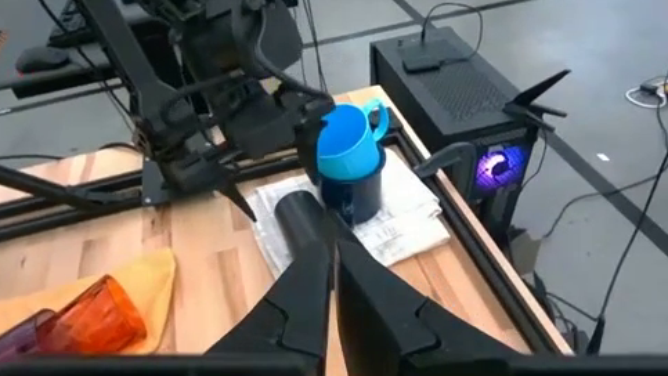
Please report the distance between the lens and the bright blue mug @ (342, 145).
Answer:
57.7 centimetres
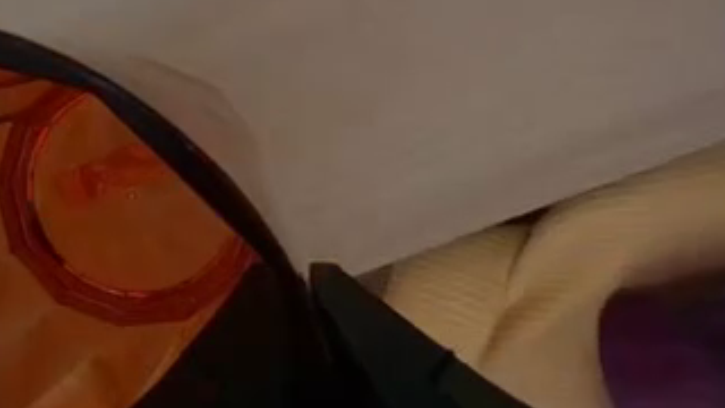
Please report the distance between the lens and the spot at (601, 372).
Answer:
29.0 centimetres
